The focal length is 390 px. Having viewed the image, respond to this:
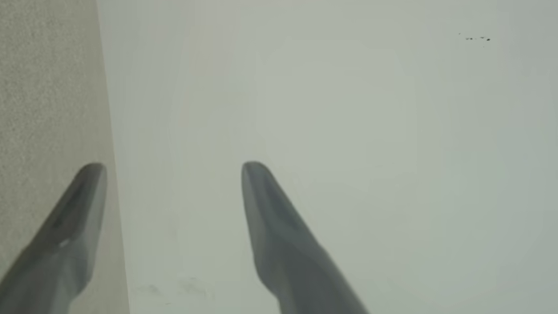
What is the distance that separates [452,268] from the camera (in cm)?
91.2

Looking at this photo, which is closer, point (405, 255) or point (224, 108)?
point (224, 108)

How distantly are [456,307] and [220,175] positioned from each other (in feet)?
2.07

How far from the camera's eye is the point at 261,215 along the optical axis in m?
0.09

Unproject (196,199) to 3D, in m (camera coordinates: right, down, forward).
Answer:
(-0.162, 0.084, 0.762)

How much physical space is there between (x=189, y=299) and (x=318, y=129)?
52.5 cm

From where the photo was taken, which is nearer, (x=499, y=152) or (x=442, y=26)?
(x=442, y=26)

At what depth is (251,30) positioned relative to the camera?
1.921 feet

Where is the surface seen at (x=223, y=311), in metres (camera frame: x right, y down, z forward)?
(-0.134, 0.371, 0.937)

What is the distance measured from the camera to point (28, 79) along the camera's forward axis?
198 millimetres

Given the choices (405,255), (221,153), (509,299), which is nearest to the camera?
(221,153)

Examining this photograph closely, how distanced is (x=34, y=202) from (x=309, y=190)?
1.949 ft

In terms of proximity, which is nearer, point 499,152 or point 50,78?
point 50,78

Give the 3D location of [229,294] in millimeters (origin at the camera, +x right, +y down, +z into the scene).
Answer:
(-116, 321, 913)

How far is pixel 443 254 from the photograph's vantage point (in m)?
0.89

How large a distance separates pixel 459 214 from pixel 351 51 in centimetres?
40.6

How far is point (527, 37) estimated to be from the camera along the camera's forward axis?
0.64 meters

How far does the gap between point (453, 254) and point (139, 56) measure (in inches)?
28.85

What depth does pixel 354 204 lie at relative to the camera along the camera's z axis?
31.38 inches

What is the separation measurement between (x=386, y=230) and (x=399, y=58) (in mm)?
355

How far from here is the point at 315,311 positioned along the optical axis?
0.07 metres

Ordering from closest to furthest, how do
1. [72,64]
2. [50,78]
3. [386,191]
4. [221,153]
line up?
1. [50,78]
2. [72,64]
3. [221,153]
4. [386,191]

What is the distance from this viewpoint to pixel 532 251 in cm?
90.0
